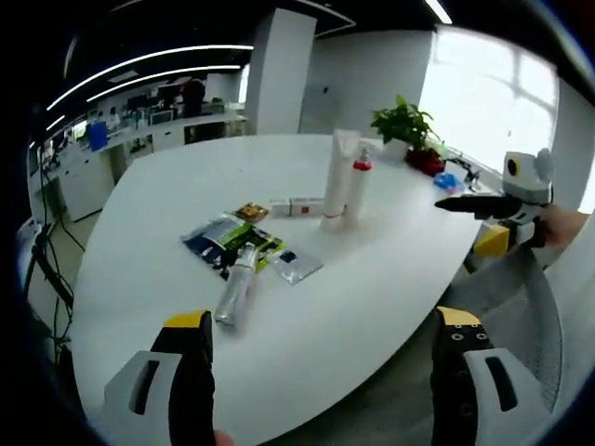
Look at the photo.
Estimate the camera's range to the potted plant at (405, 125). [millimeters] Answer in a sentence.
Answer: The camera is 821 millimeters from the potted plant at (405, 125).
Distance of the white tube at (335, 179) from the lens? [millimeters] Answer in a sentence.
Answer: I'd say 314 millimeters.
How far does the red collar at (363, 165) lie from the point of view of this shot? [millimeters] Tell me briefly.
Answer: Estimated at 333 millimeters.
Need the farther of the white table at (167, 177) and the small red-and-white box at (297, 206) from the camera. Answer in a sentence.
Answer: The white table sits farther back.
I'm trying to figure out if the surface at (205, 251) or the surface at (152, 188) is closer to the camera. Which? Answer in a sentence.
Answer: The surface at (205, 251) is closest.
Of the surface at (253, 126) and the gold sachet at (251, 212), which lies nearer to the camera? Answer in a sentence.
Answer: I'd say the gold sachet at (251, 212).
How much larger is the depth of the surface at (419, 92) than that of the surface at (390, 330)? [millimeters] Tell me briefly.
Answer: About 1509 millimeters further away.
